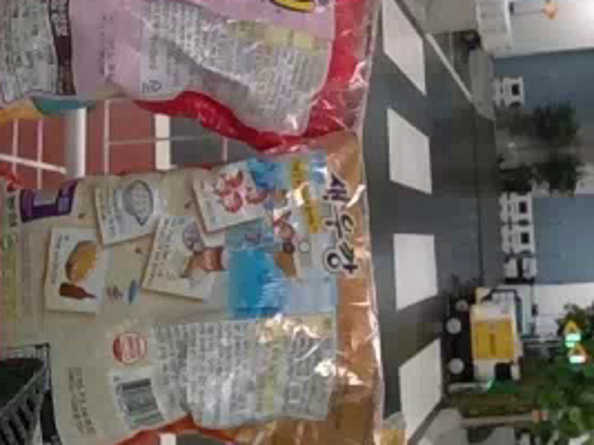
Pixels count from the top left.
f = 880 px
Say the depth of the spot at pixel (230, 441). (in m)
0.452
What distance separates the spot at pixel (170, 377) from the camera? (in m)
0.428
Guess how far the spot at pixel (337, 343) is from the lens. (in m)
0.439
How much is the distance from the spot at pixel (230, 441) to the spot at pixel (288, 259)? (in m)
0.096
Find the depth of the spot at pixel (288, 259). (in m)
0.436
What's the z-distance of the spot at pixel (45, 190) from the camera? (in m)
0.446
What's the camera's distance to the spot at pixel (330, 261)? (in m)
0.442
